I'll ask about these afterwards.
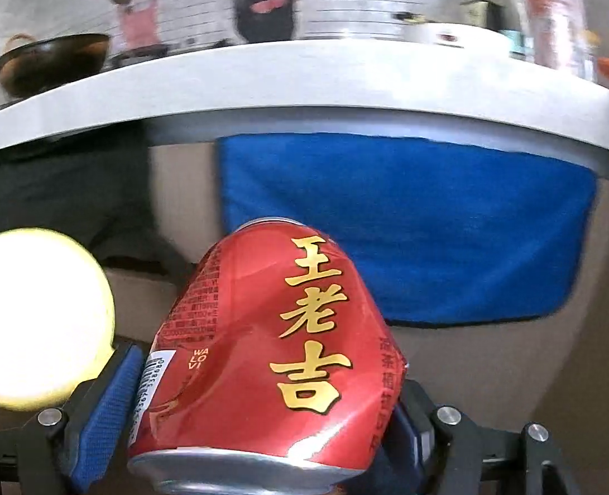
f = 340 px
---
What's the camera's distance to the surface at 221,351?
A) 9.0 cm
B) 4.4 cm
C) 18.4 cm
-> A
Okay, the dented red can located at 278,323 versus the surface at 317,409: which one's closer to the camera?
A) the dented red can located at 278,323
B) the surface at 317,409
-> B
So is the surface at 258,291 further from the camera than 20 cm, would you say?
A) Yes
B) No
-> B
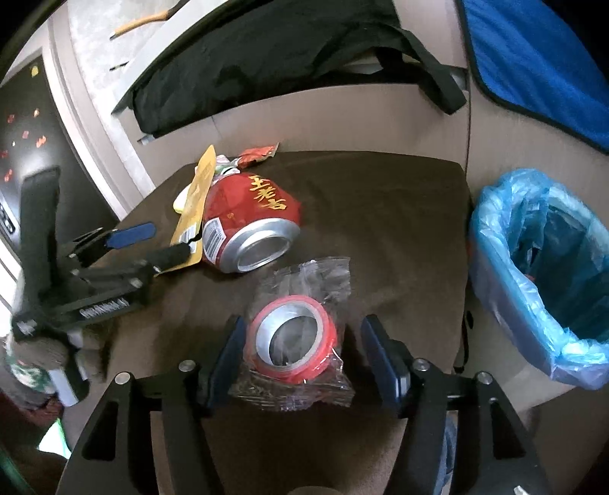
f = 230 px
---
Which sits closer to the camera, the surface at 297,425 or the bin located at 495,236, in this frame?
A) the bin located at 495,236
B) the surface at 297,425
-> B
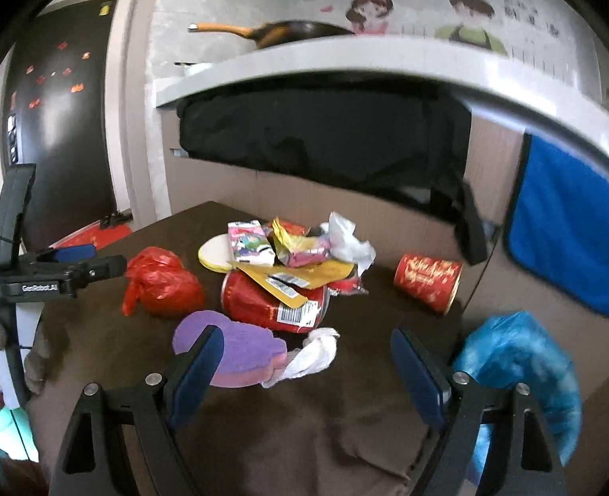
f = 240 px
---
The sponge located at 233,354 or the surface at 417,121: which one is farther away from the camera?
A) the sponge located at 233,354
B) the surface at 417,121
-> B
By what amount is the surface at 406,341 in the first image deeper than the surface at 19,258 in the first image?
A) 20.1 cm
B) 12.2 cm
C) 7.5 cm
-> A
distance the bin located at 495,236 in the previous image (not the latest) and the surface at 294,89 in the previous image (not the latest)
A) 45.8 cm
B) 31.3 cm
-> B
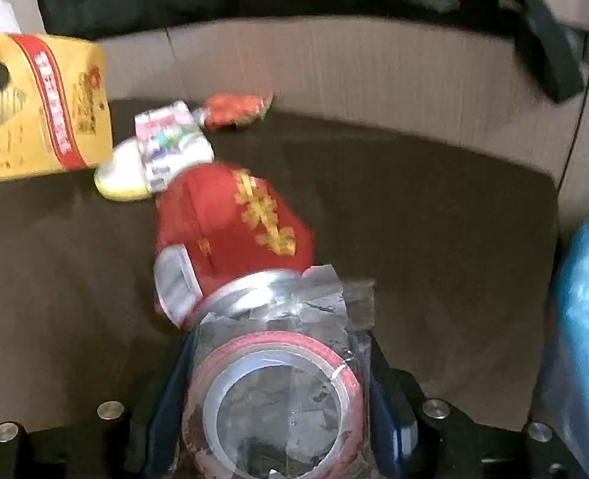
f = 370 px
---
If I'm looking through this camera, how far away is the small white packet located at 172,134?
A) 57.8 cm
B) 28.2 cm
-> B
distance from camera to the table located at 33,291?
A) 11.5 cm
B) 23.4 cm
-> B
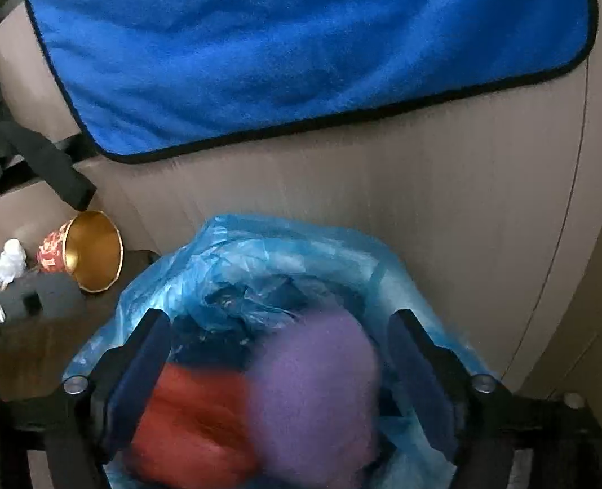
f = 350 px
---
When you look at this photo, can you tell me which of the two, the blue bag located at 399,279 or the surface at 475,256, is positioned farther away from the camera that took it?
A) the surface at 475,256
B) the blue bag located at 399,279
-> A
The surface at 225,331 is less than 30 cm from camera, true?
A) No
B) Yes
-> B
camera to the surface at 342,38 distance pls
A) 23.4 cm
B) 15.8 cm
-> B
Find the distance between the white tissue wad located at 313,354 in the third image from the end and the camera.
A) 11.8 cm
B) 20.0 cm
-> B
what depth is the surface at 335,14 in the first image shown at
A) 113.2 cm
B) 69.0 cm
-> B
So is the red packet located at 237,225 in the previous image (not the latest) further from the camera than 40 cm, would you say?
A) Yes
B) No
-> B
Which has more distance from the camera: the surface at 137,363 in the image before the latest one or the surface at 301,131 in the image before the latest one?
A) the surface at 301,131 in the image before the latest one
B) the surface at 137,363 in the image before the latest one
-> A
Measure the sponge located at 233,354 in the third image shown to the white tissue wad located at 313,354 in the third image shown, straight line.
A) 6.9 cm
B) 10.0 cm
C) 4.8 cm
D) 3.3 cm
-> A
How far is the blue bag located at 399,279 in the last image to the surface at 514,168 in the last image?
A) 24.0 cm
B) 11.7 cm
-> B
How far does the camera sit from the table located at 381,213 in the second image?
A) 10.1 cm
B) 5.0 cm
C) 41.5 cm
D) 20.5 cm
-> D
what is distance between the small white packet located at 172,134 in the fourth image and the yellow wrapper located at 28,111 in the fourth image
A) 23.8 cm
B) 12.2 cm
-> B
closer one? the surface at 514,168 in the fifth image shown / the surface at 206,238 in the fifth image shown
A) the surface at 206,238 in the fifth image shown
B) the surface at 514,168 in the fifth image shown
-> B
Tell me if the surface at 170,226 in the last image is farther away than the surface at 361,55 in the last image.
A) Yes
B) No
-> A
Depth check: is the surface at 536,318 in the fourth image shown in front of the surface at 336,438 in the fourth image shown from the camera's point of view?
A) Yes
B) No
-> B
